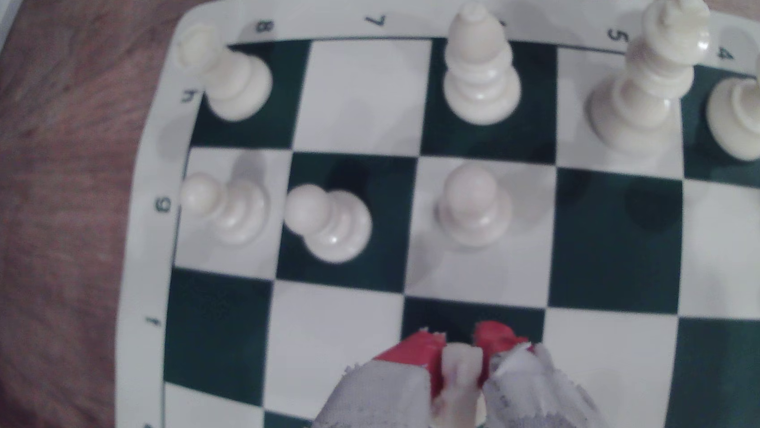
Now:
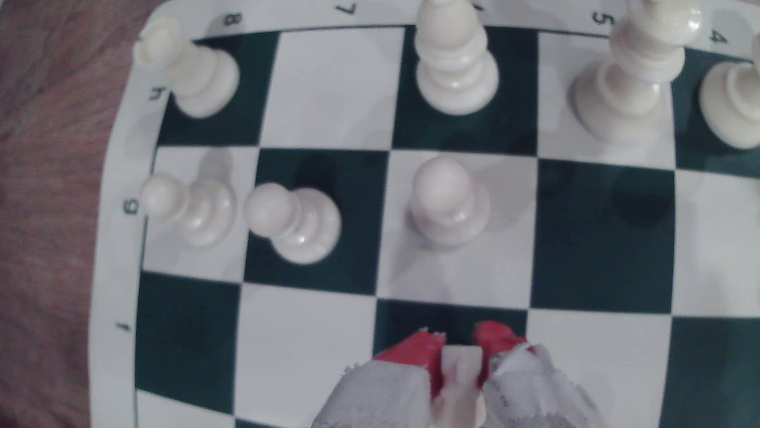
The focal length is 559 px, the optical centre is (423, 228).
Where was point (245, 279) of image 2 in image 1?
[278, 276]
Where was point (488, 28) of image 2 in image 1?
[512, 44]
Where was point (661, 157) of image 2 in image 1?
[671, 167]
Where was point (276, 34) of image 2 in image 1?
[308, 42]
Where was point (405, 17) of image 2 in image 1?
[433, 30]
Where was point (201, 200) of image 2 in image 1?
[237, 200]
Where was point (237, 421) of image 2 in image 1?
[266, 413]
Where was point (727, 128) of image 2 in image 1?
[732, 141]
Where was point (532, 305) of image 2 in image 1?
[550, 304]
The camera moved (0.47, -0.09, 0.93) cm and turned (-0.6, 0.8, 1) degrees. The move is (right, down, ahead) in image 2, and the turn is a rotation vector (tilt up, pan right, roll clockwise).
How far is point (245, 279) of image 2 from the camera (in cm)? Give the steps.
Same point in image 1: (278, 276)
Lens distortion: too large to triangulate
Estimated depth ≈ 14.4 cm
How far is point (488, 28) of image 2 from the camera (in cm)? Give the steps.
Same point in image 1: (512, 44)
Lens distortion: too large to triangulate
Estimated depth ≈ 14.5 cm
